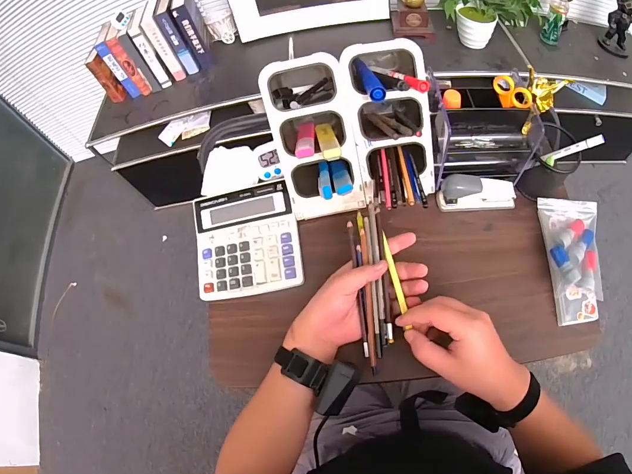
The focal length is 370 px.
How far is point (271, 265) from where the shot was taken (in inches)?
20.30

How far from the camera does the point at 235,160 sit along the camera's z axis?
0.607m

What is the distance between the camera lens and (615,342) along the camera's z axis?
996 millimetres

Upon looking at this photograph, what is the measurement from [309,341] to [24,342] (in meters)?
1.714

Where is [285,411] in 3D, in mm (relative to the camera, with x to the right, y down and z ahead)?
(-35, 204, 393)

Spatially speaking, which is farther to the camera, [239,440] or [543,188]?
[543,188]

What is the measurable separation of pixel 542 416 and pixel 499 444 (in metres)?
0.252

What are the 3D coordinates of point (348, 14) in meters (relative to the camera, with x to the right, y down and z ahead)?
(0.108, -0.726, 1.029)

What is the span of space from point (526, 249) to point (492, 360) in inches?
8.99

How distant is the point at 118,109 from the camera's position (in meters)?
1.139

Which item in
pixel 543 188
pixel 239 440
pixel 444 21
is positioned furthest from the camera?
pixel 444 21

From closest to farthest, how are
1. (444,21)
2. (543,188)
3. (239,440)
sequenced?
(239,440)
(543,188)
(444,21)

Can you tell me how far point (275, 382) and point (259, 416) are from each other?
0.047m

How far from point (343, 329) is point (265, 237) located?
7.16 inches

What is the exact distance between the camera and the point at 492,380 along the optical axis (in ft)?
1.089

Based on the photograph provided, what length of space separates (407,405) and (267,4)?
116.9cm

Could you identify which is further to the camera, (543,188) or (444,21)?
(444,21)

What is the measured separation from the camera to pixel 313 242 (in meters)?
0.548

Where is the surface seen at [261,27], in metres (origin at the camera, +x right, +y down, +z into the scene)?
(-0.174, -0.694, 1.057)

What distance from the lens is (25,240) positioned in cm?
145.2

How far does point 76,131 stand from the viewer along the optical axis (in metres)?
1.557

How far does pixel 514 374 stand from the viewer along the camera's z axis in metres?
0.337
